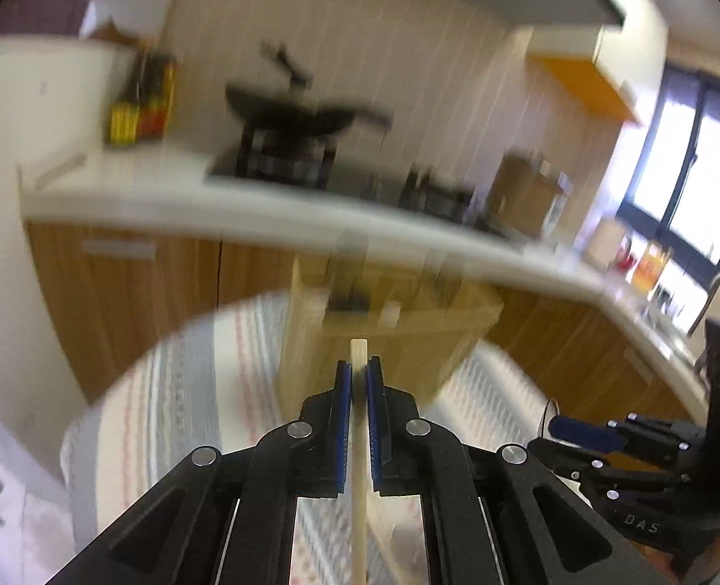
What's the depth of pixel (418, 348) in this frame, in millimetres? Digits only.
243
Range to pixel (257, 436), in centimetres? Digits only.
25
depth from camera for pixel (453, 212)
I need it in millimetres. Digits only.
750
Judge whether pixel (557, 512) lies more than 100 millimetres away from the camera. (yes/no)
no
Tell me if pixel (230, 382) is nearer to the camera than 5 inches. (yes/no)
no
